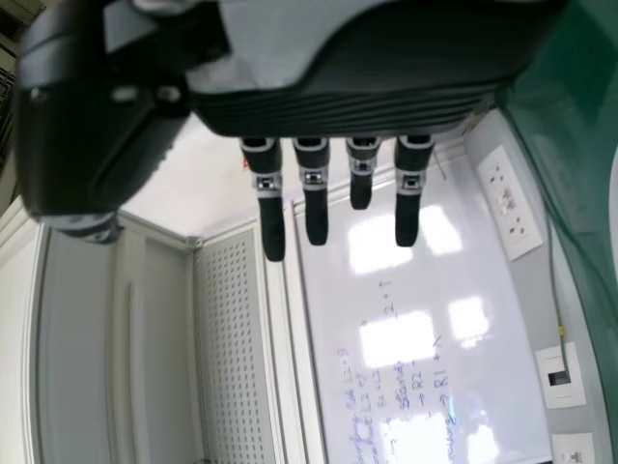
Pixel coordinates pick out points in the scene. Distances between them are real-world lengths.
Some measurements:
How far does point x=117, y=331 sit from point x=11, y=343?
154 mm
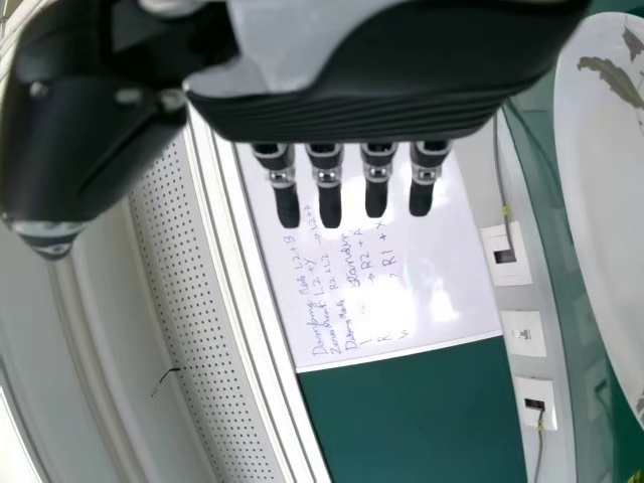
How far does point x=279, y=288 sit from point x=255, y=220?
139 mm
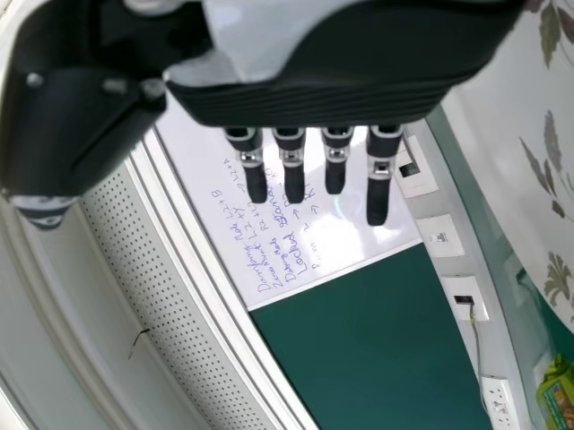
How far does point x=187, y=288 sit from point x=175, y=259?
72 mm
